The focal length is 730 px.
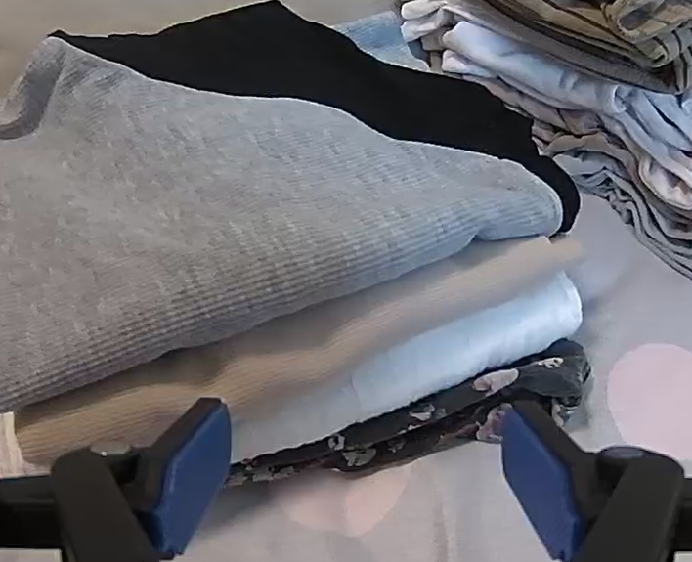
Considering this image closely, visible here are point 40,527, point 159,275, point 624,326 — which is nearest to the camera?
point 40,527

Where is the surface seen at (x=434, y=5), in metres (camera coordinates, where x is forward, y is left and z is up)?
(0.506, -0.064, 0.202)

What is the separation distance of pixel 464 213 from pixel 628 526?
21.3 cm

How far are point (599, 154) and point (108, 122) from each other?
0.300 metres

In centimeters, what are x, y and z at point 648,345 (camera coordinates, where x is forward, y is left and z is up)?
(36.3, -16.0, -3.6)

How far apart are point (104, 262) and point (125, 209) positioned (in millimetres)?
37

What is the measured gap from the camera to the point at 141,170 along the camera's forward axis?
0.288m

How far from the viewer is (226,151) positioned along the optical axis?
0.285 meters

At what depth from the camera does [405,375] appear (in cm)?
28.6

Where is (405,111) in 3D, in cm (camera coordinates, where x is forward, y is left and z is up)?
(33.8, -2.8, 8.0)

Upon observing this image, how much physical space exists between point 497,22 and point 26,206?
32.1cm

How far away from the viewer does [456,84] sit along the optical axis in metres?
0.351

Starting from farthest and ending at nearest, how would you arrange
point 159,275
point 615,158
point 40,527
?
point 615,158 > point 159,275 > point 40,527

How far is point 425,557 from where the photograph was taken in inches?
11.07

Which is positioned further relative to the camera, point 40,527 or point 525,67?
point 525,67

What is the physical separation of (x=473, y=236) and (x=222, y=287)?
102mm

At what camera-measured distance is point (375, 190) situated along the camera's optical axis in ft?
0.930

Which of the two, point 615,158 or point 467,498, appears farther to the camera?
point 615,158

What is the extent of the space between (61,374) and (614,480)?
0.608 feet

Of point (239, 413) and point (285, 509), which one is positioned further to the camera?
point (285, 509)

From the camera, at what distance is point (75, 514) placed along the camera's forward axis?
3.00 inches

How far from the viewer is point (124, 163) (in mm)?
292

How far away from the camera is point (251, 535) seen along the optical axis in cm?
28.8
